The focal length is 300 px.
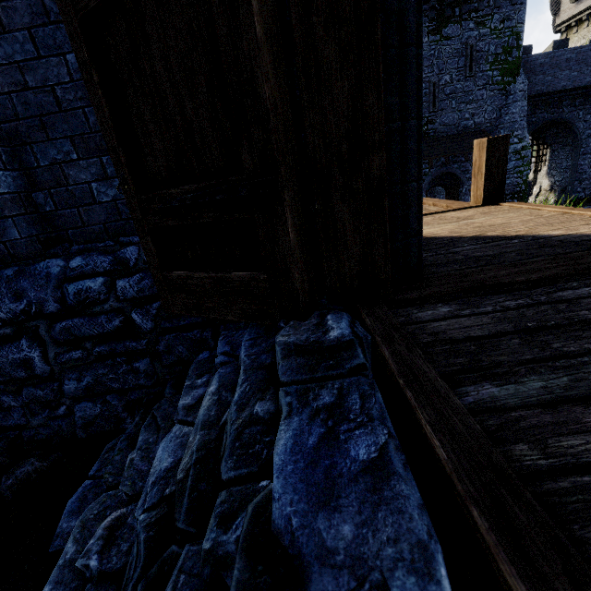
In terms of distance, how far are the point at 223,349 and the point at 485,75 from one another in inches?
1030

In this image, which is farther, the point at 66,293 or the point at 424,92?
the point at 424,92

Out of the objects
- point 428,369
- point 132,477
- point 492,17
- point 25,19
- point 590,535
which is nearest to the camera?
point 590,535

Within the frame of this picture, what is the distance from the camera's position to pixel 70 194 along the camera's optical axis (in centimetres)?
273

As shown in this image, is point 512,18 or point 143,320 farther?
point 512,18

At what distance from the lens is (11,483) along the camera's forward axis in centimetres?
224

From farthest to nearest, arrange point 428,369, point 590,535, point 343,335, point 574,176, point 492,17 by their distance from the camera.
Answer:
point 574,176 > point 492,17 > point 343,335 > point 428,369 > point 590,535

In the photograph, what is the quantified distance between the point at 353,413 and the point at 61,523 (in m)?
2.24

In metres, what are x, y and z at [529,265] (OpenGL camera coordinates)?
(1.66, 0.21, -2.10)

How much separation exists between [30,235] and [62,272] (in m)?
0.46

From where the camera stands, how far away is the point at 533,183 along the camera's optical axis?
28781 millimetres

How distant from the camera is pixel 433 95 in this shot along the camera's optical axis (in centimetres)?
1970

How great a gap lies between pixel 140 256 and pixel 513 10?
2758cm

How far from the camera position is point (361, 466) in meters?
0.95

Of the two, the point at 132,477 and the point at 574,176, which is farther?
the point at 574,176

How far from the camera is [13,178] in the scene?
2.56 metres

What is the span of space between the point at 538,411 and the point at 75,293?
122 inches

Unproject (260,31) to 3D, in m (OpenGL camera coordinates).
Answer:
(-0.15, 1.14, -1.28)

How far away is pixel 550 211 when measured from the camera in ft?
11.9

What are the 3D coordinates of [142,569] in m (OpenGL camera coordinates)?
(-0.65, -1.16, -1.25)

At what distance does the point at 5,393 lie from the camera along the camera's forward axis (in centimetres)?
262

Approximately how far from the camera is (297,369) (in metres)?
1.41

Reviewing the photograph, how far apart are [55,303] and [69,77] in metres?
1.86
